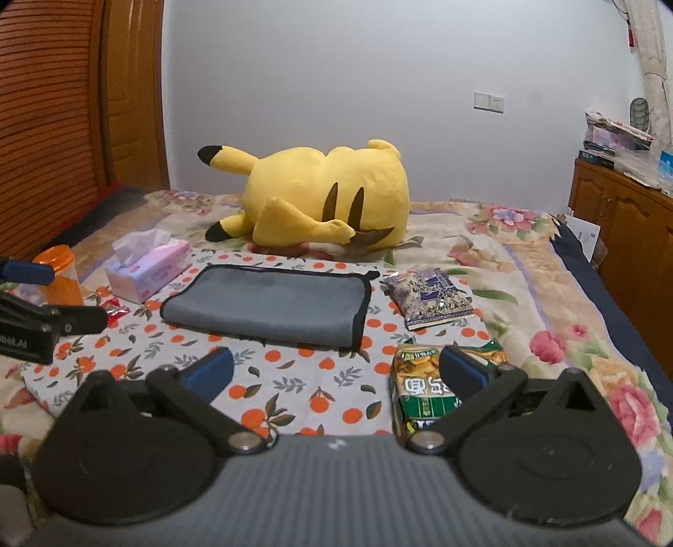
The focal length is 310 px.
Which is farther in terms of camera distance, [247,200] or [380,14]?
[380,14]

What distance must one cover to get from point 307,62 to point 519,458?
5.976ft

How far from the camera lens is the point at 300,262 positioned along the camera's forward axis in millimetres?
604

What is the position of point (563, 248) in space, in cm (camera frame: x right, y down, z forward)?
(64.1, -7.9, 71.6)

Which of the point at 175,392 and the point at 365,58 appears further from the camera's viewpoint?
the point at 365,58

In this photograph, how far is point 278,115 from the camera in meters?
1.575

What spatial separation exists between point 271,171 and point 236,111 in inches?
50.55

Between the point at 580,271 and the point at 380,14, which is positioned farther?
the point at 380,14

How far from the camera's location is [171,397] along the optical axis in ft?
0.227

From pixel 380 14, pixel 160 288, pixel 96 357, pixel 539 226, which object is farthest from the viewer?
pixel 380 14

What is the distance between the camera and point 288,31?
1.317 metres

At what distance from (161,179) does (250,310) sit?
72.62 inches

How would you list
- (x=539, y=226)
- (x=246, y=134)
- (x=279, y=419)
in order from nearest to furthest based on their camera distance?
(x=279, y=419), (x=539, y=226), (x=246, y=134)

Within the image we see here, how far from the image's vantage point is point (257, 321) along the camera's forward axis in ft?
1.327

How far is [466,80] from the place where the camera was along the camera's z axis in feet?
4.259

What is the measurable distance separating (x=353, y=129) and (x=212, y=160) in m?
1.089

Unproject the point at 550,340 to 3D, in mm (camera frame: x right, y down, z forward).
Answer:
(352, 106, 423)

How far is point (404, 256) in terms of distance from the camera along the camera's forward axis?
2.232ft

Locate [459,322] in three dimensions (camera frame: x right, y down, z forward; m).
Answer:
(0.184, 0.069, 0.446)

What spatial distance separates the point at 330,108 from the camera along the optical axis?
1.514m

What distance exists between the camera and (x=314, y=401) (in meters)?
0.318

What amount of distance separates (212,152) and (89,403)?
0.740 metres

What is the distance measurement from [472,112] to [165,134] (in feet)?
6.265
